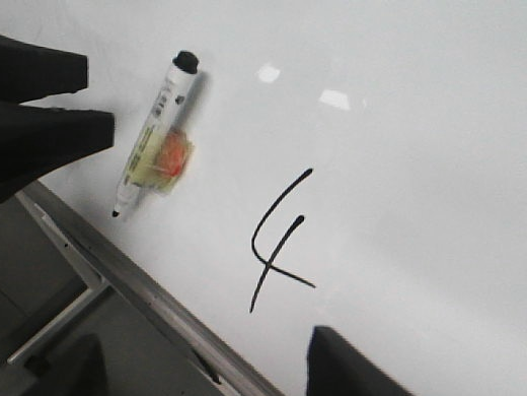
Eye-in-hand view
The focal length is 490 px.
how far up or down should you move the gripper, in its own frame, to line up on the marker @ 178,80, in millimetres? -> Up: 52mm.
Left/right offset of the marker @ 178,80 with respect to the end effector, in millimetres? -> Left: 14mm.
